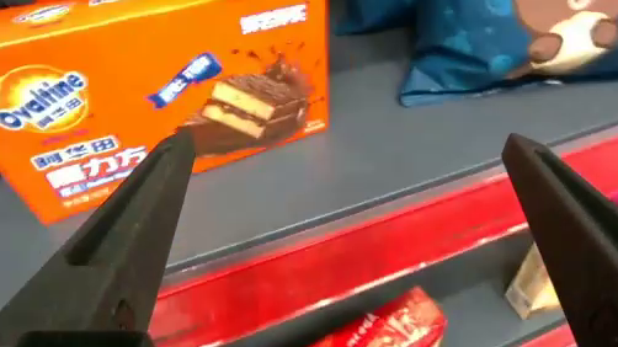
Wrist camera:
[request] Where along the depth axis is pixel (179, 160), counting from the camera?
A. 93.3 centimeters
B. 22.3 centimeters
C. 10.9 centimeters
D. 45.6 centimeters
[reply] C. 10.9 centimeters
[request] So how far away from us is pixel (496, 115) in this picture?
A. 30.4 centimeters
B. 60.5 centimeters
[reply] A. 30.4 centimeters
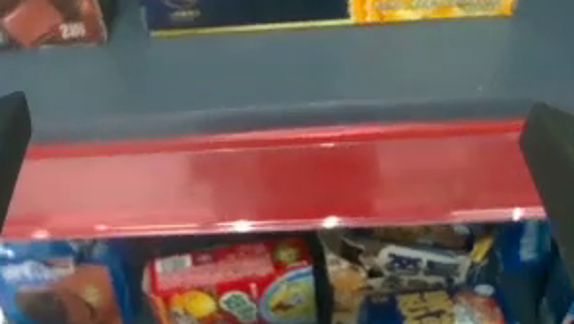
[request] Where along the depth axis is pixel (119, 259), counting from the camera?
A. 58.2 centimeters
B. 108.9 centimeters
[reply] A. 58.2 centimeters
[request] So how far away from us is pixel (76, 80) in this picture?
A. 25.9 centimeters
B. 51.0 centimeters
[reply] A. 25.9 centimeters
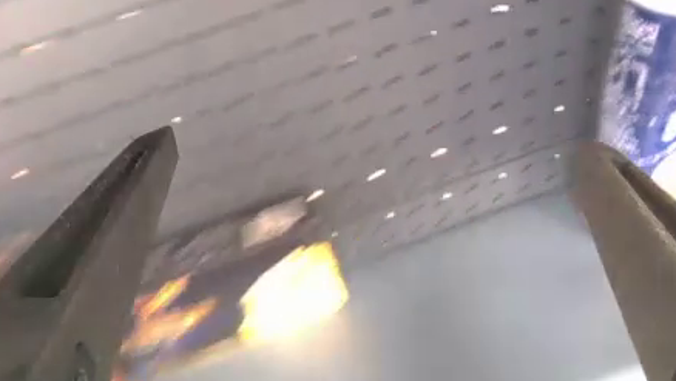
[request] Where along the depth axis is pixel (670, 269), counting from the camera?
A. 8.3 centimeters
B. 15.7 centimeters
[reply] A. 8.3 centimeters
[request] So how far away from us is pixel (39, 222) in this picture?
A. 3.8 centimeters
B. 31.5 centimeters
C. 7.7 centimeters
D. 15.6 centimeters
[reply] B. 31.5 centimeters
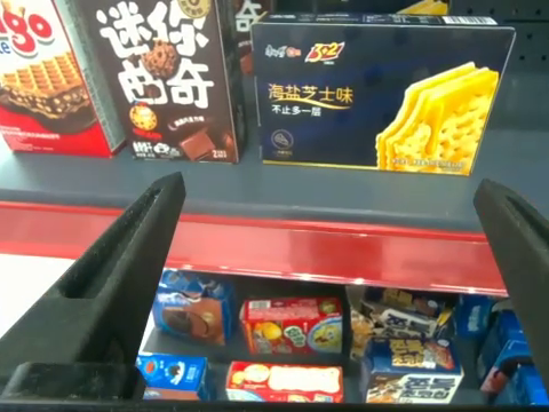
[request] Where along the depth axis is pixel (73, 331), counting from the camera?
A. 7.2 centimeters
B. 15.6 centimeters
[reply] A. 7.2 centimeters
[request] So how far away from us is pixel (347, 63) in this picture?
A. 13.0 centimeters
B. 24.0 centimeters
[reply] B. 24.0 centimeters
